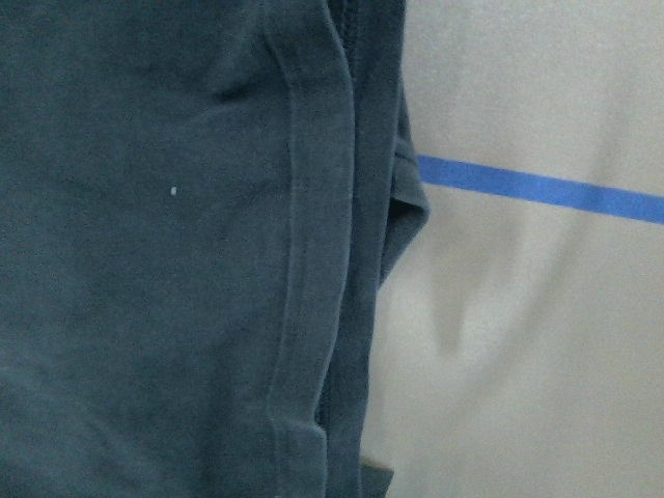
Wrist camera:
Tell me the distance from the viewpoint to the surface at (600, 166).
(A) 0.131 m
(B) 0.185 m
(B) 0.185 m
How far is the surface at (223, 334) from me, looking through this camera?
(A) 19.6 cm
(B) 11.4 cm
(A) 19.6 cm
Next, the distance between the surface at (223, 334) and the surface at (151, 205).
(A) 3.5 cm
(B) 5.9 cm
(B) 5.9 cm
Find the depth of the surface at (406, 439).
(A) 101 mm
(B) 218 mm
(B) 218 mm
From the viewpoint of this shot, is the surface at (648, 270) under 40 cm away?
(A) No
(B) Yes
(B) Yes
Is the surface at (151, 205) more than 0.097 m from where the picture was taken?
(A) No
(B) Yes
(B) Yes
